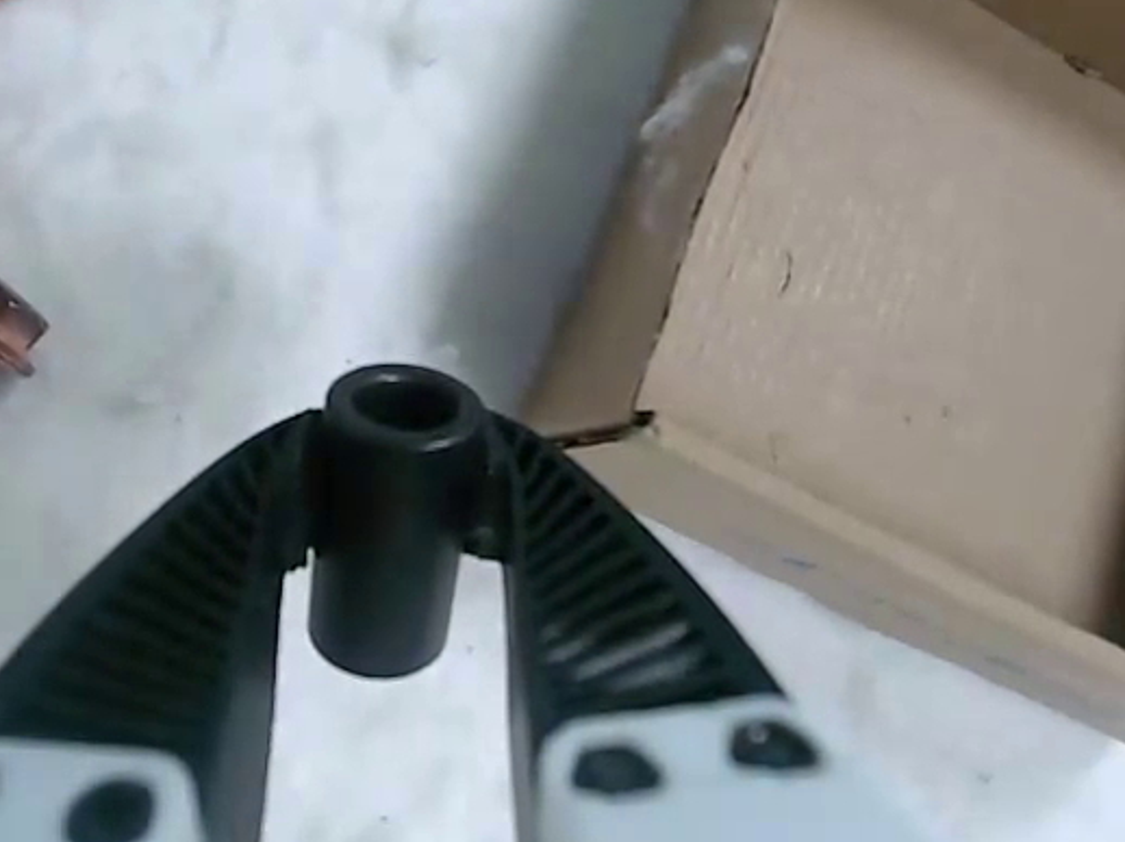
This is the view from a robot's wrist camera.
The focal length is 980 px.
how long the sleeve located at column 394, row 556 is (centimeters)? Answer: 4.1 cm
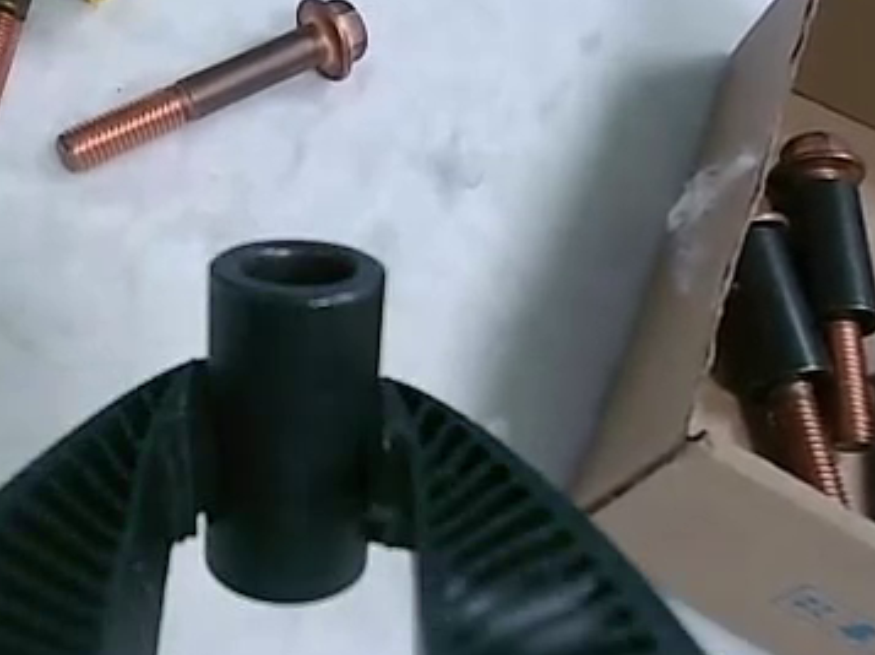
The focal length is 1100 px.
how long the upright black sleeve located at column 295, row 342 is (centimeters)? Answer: 4.4 cm
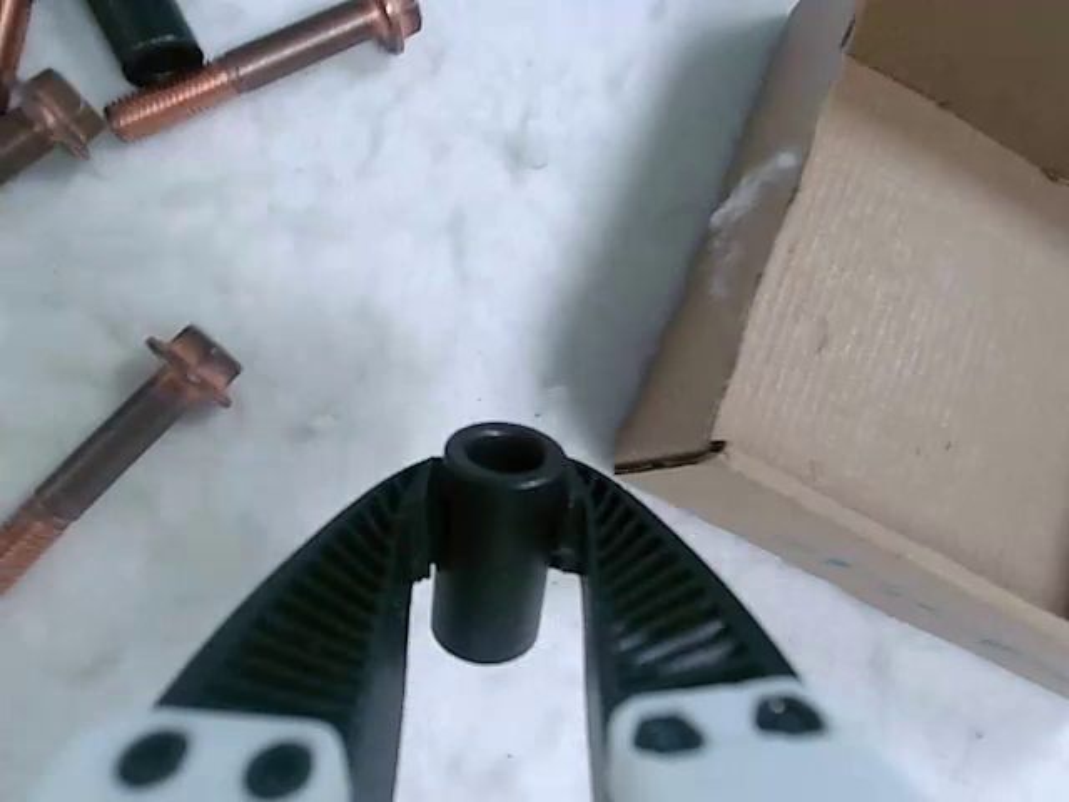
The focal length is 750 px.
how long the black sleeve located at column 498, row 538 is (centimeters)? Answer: 4.1 cm
